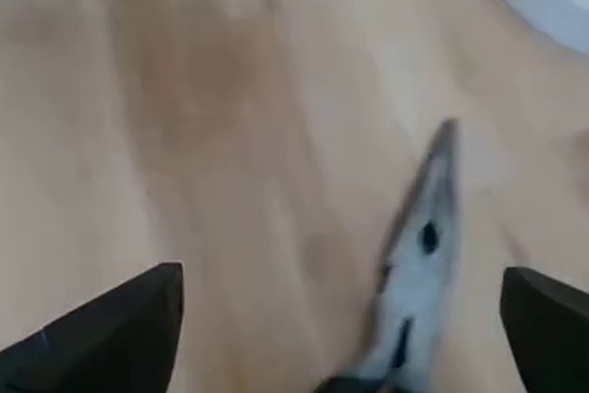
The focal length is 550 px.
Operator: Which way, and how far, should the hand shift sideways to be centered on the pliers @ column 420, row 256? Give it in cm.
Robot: That's 2.5 centimetres to the right.
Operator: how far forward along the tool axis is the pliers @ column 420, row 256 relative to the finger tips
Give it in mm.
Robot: Looks like 42 millimetres.
